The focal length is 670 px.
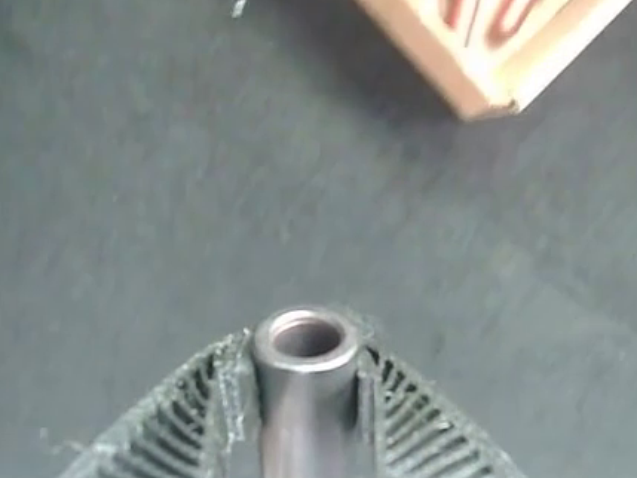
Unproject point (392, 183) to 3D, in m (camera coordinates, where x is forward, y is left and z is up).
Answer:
(0.258, -0.028, 0.021)

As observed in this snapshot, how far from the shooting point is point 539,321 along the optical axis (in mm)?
270

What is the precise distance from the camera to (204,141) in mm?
245

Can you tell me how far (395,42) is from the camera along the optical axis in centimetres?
25.7

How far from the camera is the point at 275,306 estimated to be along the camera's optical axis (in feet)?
0.821

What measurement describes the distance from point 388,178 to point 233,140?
6.0 centimetres

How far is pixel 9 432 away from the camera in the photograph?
23.2cm

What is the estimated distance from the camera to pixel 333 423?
0.123 m

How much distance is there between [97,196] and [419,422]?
0.554ft

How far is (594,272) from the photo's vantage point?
0.275m

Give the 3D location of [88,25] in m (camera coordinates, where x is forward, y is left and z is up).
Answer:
(0.237, 0.080, 0.074)

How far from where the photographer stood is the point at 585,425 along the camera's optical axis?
275mm

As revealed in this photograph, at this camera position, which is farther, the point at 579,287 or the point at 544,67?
the point at 579,287

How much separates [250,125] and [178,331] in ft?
0.261

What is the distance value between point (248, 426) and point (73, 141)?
0.499 feet

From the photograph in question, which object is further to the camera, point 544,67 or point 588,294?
point 588,294

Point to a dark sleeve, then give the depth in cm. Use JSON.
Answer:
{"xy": [305, 417], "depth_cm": 12.1}
